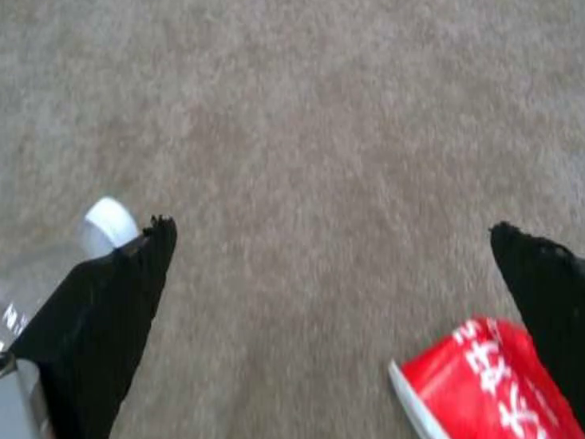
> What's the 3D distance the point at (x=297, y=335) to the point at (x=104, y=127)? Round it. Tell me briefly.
About 8 inches.
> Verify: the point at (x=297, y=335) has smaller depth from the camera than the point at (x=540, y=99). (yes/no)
Yes
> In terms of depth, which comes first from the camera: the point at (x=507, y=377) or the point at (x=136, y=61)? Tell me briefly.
The point at (x=507, y=377) sits closer.
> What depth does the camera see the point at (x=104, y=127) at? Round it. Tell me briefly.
Close to 12 inches.
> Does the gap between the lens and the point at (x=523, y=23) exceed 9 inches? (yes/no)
Yes
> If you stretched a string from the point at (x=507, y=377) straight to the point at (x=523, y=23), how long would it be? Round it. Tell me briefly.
That's roughly 12 inches.
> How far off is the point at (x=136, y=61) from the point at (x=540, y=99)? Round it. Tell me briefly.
14 inches
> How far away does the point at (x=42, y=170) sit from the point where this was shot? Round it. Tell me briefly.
The depth is 12 inches.
